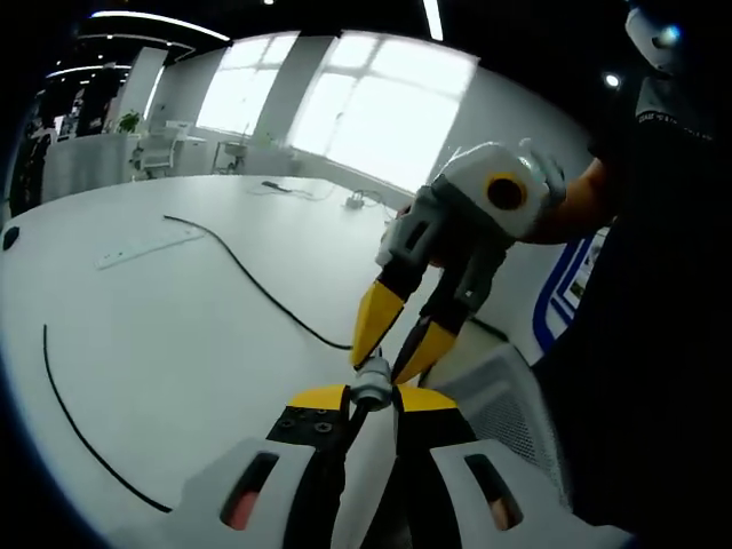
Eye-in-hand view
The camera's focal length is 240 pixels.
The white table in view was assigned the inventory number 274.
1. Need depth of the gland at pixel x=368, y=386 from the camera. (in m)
0.1 m
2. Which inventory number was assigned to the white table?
Number 274.
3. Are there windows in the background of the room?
Yes, there are.
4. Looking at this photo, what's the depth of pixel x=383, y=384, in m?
0.1 m
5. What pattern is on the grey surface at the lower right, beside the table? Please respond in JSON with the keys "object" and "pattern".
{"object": "grey surface at the lower right", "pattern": "mesh-like grid of small dots or holes"}
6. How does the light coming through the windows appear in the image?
The windows appear very bright and overexposed, with little or no detail visible through them.
